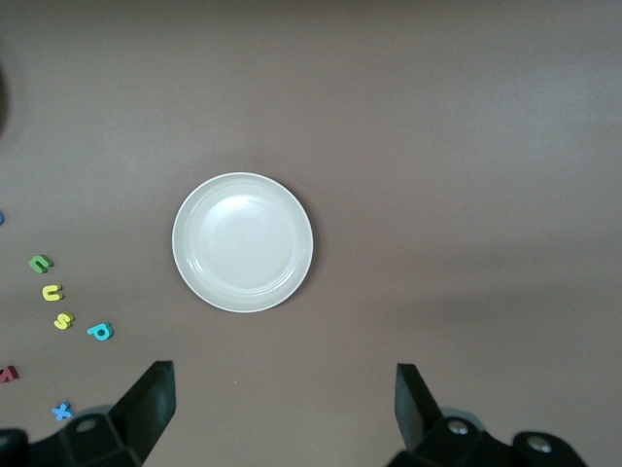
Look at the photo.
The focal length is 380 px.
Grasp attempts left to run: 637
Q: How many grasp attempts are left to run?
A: There are 637 grasp attempts left to run.
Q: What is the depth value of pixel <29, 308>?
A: 57.4 centimeters.
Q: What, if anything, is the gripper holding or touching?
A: The gripper isn't holding anything; its jaws are open and empty.
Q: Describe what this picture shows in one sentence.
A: A white plate sits on a plain greyish-brown surface with several small colourful letters to its left, and two dark gripper jaws reach in from the bottom.
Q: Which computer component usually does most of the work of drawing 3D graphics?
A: The graphics card (GPU)
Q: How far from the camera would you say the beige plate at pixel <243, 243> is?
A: 54.6 centimeters.
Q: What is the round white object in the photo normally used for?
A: Serving food
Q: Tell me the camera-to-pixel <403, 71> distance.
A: 51.5 centimeters.
